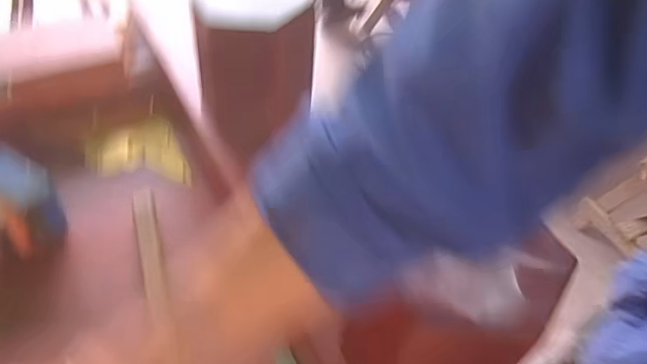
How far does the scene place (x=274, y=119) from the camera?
756 mm

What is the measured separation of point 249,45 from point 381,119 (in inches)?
19.29

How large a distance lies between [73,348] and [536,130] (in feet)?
1.745

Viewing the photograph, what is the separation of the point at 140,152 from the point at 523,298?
0.565 m

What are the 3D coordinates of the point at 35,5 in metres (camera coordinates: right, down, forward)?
(-1.141, -0.700, 1.994)

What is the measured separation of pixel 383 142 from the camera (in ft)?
0.761

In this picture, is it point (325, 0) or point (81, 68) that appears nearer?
point (81, 68)

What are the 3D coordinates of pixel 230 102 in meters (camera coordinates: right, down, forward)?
(-0.133, -0.113, 0.730)

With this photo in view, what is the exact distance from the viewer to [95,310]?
0.577m

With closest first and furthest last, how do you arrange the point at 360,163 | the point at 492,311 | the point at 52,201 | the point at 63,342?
the point at 360,163 → the point at 492,311 → the point at 63,342 → the point at 52,201

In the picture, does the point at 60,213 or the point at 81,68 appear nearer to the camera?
the point at 60,213

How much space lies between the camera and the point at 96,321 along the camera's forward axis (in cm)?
57.1

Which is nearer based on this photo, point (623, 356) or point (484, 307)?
point (484, 307)

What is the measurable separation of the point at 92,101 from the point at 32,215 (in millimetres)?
252

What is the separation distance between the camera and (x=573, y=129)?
0.201 meters

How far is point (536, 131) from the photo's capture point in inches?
8.01

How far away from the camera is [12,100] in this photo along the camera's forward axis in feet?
2.336

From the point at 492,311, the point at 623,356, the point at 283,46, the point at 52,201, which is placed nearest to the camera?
the point at 492,311

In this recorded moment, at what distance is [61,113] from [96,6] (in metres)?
2.053

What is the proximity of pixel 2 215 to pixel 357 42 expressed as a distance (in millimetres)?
2271

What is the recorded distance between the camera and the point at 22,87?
71.8cm

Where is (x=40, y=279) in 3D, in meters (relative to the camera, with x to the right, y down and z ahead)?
(-0.323, 0.111, 0.565)

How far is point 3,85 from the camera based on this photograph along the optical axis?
709 mm
